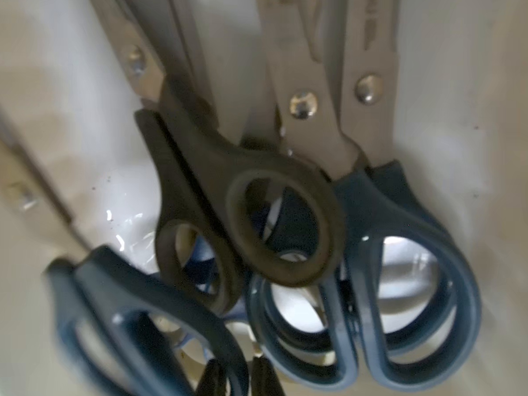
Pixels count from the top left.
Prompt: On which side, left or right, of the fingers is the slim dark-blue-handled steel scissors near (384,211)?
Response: right

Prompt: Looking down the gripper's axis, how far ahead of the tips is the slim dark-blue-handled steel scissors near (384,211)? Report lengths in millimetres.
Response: 8

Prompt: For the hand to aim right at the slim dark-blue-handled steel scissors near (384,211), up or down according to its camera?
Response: up

